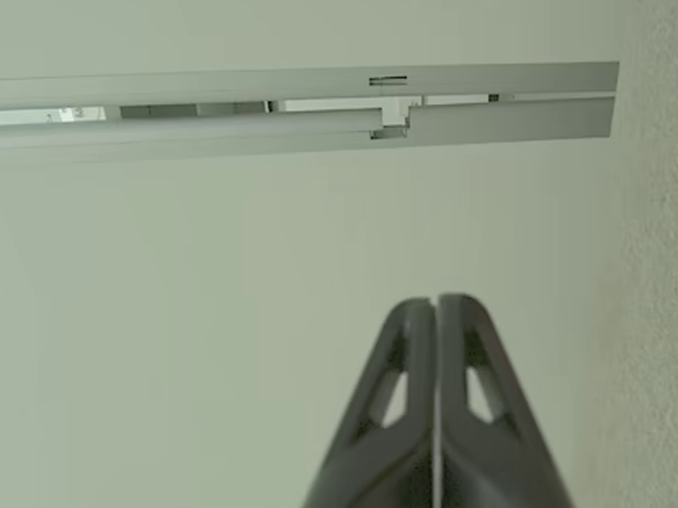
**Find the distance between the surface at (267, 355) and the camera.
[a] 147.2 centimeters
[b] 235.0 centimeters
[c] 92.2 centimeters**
[c]

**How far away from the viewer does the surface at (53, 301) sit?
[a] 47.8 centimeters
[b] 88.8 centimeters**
[b]

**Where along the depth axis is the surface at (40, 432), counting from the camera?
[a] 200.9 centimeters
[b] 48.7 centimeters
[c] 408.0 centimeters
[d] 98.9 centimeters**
[d]

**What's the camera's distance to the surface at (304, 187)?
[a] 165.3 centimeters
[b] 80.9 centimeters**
[b]

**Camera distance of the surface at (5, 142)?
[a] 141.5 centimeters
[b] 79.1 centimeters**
[b]

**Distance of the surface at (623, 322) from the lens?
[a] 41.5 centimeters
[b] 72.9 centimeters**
[a]

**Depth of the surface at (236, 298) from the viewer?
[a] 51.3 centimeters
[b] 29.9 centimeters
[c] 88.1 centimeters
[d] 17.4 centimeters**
[c]

